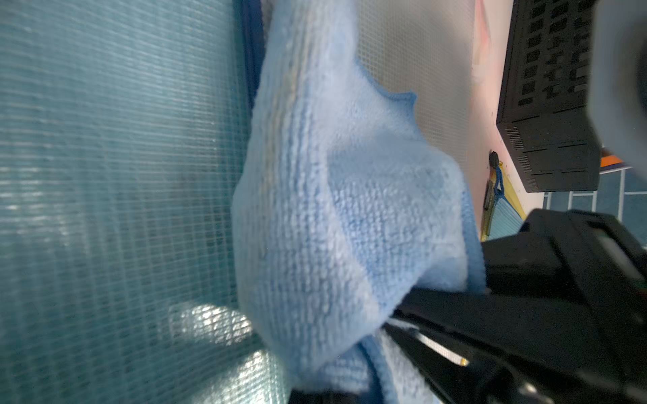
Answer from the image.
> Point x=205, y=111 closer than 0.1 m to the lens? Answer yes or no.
yes
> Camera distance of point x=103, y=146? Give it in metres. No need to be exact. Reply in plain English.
Along the camera's viewing axis, point x=103, y=146 is 0.06 m out.
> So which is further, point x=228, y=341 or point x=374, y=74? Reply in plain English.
Of point x=228, y=341 and point x=374, y=74, the one farther from the camera is point x=374, y=74.
